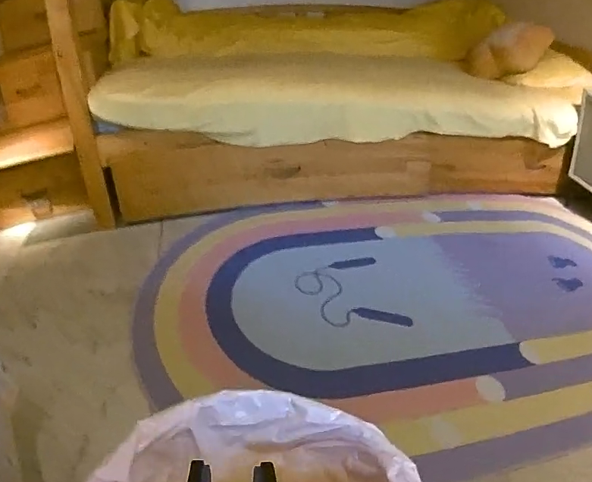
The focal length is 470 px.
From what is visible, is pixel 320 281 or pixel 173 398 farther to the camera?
pixel 320 281

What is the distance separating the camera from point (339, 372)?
2.644 ft

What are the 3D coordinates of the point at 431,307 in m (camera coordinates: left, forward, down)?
(-0.293, 0.973, 0.130)

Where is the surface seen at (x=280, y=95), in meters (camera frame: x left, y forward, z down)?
(0.032, 1.221, -0.395)

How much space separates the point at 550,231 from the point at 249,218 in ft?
3.009

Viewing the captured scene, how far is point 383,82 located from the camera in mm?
1405

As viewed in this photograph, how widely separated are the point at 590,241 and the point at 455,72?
0.843 m

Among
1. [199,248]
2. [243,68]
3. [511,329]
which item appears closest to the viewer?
[511,329]

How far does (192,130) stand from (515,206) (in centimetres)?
101.9

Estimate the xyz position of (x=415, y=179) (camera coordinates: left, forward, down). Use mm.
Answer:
(-365, 1411, -200)

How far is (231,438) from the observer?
415 mm

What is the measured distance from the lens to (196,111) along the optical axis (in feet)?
3.840

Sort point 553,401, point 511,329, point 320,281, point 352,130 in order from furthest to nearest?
point 352,130
point 320,281
point 511,329
point 553,401

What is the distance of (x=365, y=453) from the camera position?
0.374 metres

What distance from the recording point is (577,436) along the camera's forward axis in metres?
0.673

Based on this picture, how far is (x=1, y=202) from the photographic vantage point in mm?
1317

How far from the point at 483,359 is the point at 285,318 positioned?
40.5cm

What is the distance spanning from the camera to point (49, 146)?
1208 millimetres

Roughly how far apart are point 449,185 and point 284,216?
1.804 ft

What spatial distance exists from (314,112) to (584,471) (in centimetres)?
103.8

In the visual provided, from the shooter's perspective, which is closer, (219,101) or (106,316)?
(106,316)

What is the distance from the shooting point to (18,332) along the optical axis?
90.7 cm

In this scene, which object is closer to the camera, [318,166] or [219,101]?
[219,101]
